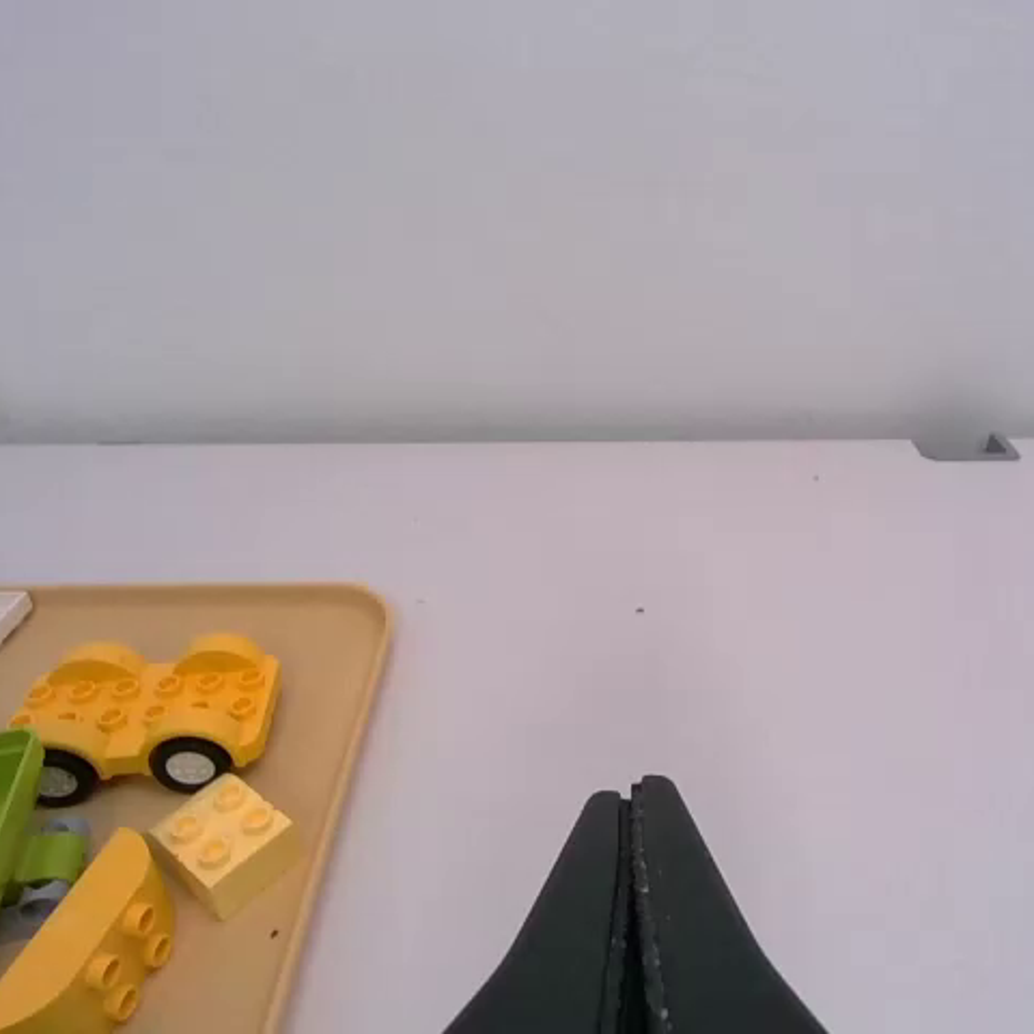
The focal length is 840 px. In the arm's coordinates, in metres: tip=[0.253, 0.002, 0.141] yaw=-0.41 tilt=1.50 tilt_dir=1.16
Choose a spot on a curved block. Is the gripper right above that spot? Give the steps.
Curved block: at (85, 948)
Going straight down, the gripper lands: below the image
Gap right in the image ≈ -0.155 m
Gap up in the image ≈ 0.081 m
Image right, in the arm's axes = (cos(yaw), sin(yaw)) = (cos(-0.41), sin(-0.41)) = (0.917, -0.399)
Image up, in the arm's axes = (-sin(yaw), cos(yaw)) = (0.399, 0.917)
Move = gap right × image right + gap up × image up = -0.155 × (0.917, -0.399) + 0.081 × (0.399, 0.917) = (-0.110, 0.136) m
New position = tip + move = (0.253, 0.002) + (-0.110, 0.136) = (0.143, 0.138) m
Length of the move = √((-0.110)² + 0.136²) = 0.175 m
Lined up (within 0.02 m)? 0.175 ≥ 0.02, so no
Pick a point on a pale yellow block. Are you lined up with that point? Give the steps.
Pale yellow block: at (229, 843)
Going straight down, the gripper lands: below the image
Gap right in the image ≈ -0.133 m
Gap up in the image ≈ 0.122 m
Image right, in the arm's axes = (cos(yaw), sin(yaw)) = (cos(-0.41), sin(-0.41)) = (0.917, -0.399)
Image up, in the arm's axes = (-sin(yaw), cos(yaw)) = (0.399, 0.917)
Move = gap right × image right + gap up × image up = -0.133 × (0.917, -0.399) + 0.122 × (0.399, 0.917) = (-0.073, 0.165) m
New position = tip + move = (0.253, 0.002) + (-0.073, 0.165) = (0.180, 0.167) m
Length of the move = √((-0.073)² + 0.165²) = 0.180 m
Lined up (within 0.02 m)? 0.180 ≥ 0.02, so no
